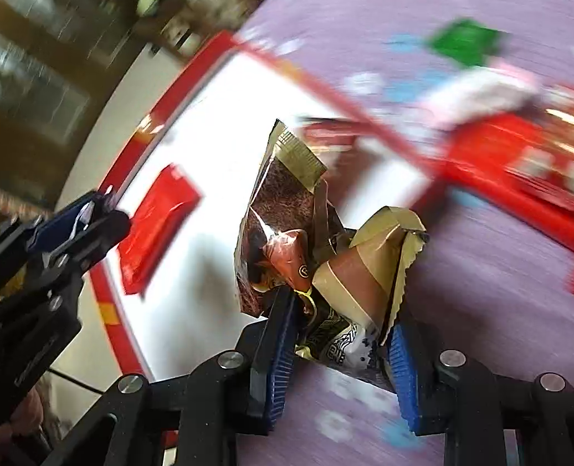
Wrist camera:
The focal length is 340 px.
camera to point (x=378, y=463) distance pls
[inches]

approximately 6.4 in

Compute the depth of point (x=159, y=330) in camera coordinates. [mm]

approximately 267 mm

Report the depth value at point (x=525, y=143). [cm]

approximately 14.8 cm

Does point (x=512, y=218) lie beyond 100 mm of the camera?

yes

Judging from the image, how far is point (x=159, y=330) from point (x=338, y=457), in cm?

approximately 17.3 cm

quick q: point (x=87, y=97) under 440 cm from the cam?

yes

